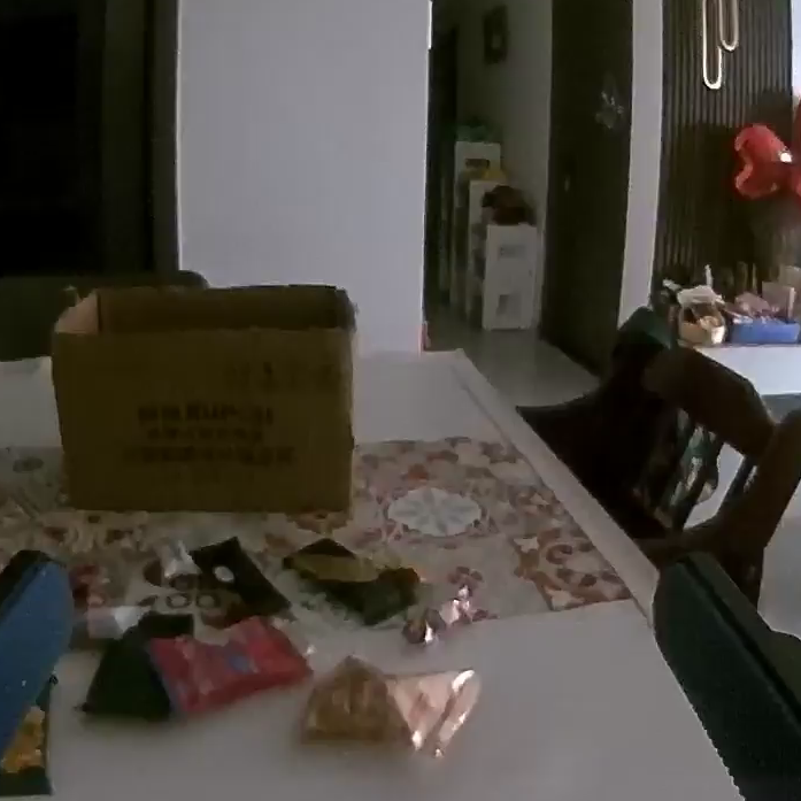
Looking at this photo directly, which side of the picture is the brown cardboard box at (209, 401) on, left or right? left
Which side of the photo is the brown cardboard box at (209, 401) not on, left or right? right
